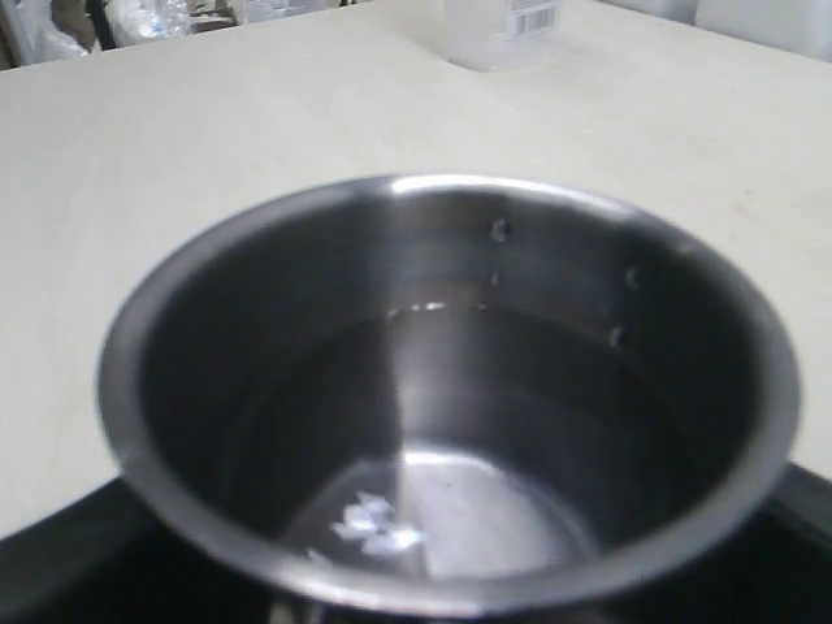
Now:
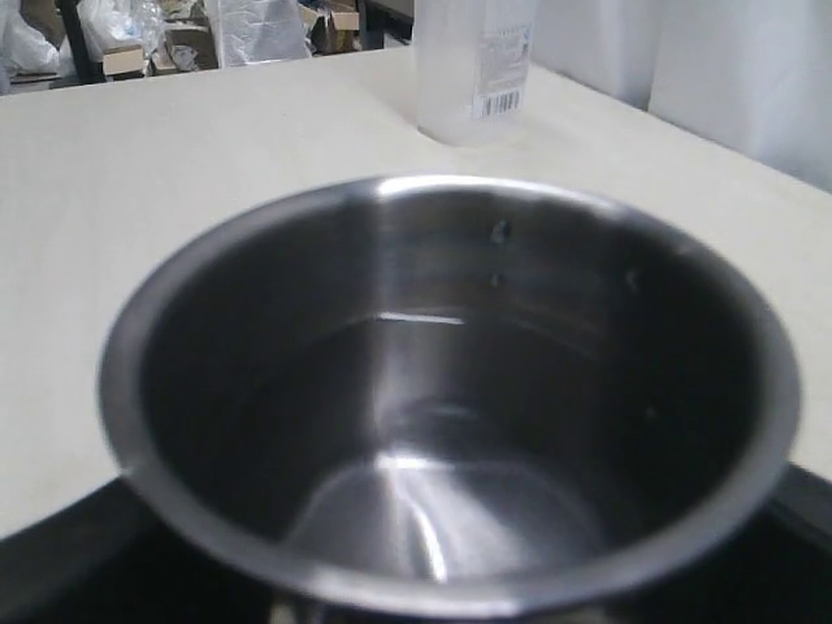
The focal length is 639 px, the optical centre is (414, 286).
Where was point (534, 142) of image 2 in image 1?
[573, 63]
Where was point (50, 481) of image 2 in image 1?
[83, 403]
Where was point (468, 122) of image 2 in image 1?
[501, 45]
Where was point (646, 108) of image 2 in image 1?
[693, 21]
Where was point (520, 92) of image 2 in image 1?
[556, 10]
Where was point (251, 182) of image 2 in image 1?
[278, 122]
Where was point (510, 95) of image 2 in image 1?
[545, 12]
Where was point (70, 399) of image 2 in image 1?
[103, 327]
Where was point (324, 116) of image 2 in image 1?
[350, 58]
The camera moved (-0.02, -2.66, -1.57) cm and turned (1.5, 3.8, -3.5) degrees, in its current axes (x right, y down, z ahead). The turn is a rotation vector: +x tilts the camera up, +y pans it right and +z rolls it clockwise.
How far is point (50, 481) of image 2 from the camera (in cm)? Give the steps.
Same point in image 1: (83, 403)
Lens distortion: small
Corrected for the turn = (83, 403) rotated by (-1.5, -3.8, 3.5) degrees = (18, 403)
Shift in y = 403 - 481 = -78 px
Pixels from centre = 403 - 286 = 117 px
Depth = (focal length · move down - pixels from centre · move ahead) / shift = (639 · (-2.66) - 117 · (-1.57)) / (-78) = (-1699.74 - (-183.69)) / (-78) = -1516.05 / (-78) = 19.4 cm
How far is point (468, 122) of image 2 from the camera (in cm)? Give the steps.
Same point in image 1: (501, 45)
Lens distortion: small
Corrected for the turn = (501, 45) rotated by (-1.5, -3.8, 3.5) degrees = (471, 70)
Shift in y = 70 - 122 = -52 px
Pixels from centre = 70 - 286 = -216 px
Depth = (focal length · move down - pixels from centre · move ahead) / shift = (639 · (-2.66) - (-216) · (-1.57)) / (-52) = (-1699.74 - 339.12) / (-52) = -2038.86 / (-52) = 39.2 cm
